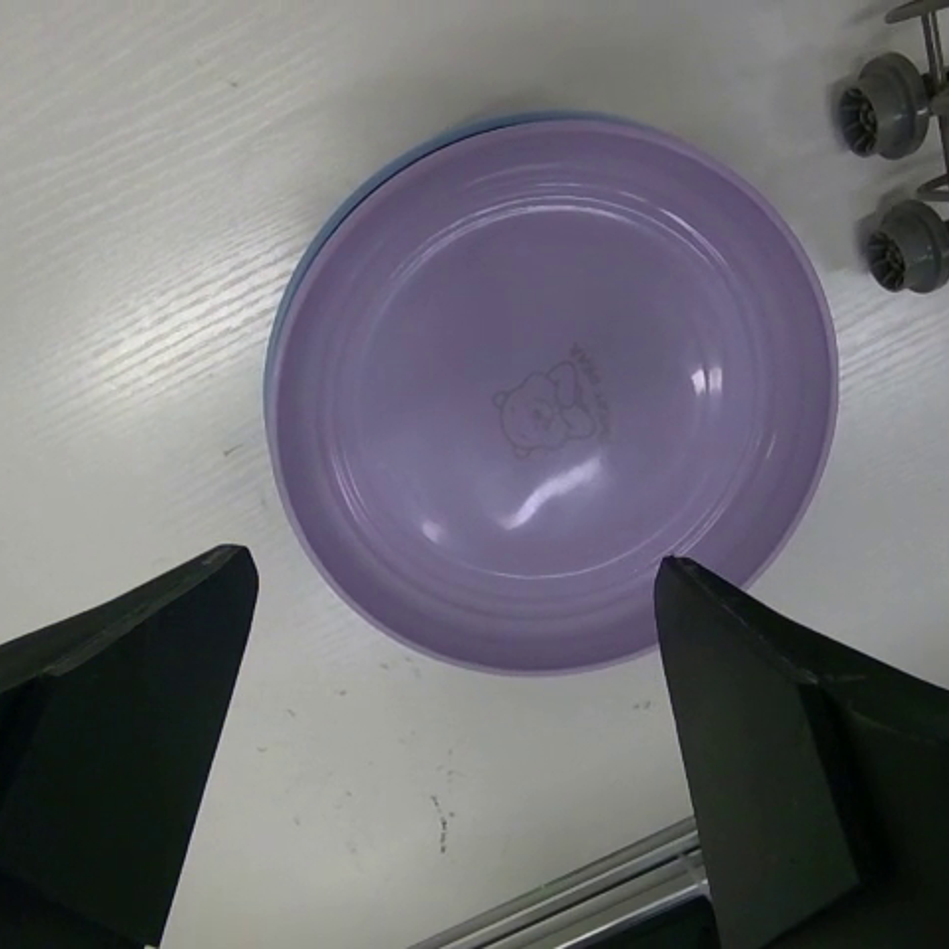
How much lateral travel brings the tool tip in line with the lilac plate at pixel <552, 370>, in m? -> Estimate: 0.032 m to the right.
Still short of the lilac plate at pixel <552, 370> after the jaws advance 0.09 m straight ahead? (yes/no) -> Yes.
